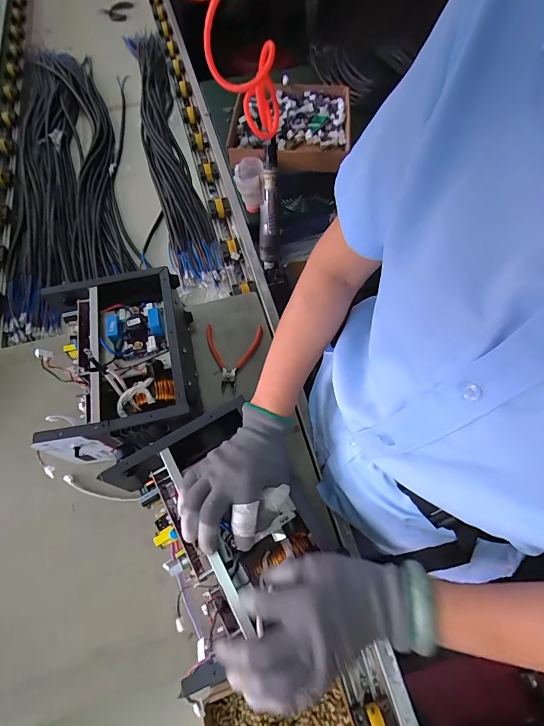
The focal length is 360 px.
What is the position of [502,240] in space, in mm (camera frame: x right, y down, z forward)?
(127, -68, 200)

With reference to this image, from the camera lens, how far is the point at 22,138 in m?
1.090

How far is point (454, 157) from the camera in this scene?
21.5 cm

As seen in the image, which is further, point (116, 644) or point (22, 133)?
point (22, 133)

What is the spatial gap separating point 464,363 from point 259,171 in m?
0.710

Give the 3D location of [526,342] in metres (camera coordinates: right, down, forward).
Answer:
(0.131, -0.010, 0.186)

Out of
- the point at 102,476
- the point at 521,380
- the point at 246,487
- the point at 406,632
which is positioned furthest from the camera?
the point at 102,476

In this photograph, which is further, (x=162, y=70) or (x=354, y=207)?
(x=162, y=70)

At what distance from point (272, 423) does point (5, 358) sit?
0.592 metres

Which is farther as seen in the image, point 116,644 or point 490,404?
point 116,644

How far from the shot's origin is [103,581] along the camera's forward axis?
1.761 ft

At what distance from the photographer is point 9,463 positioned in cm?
62.1

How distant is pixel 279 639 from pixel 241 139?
0.898m

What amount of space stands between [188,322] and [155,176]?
0.540m

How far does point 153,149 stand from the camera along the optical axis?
107.9 centimetres

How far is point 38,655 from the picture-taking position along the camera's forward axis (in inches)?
19.57

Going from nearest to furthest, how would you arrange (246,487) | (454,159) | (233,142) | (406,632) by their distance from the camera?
(454,159), (406,632), (246,487), (233,142)

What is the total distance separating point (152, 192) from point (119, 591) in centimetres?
108.6

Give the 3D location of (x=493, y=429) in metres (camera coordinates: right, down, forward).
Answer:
(0.130, 0.039, 0.213)

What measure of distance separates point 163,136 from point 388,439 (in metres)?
1.208

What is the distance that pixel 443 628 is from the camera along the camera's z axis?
306mm

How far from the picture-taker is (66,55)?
1.340 m

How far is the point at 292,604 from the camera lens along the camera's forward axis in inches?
12.47
